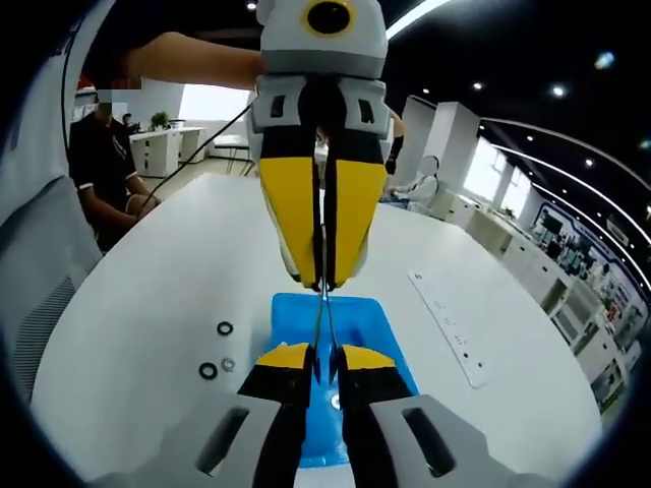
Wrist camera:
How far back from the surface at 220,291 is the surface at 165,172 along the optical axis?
7.1ft
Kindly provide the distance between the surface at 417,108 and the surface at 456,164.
4.8ft
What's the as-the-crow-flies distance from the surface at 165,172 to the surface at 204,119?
5.5ft
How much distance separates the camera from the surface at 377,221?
2.1ft
